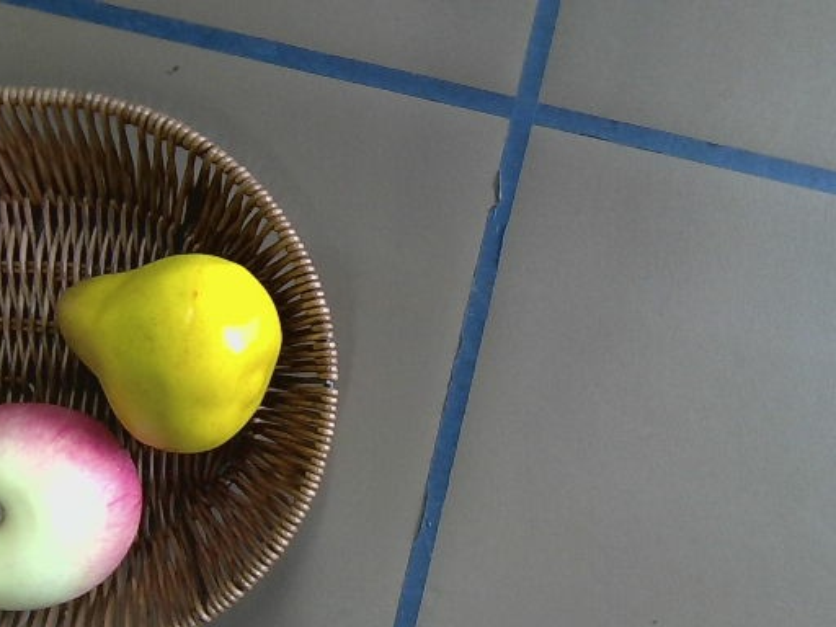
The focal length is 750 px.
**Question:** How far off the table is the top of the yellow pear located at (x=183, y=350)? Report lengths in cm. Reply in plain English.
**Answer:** The top of the yellow pear located at (x=183, y=350) is 8.2 centimetres above the table.

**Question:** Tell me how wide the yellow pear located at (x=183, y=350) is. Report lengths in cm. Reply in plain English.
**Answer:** The yellow pear located at (x=183, y=350) is roughly 7.1 centimetres across.

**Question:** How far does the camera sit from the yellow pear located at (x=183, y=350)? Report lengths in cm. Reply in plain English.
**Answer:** The depth of the yellow pear located at (x=183, y=350) is 26.7 centimetres.

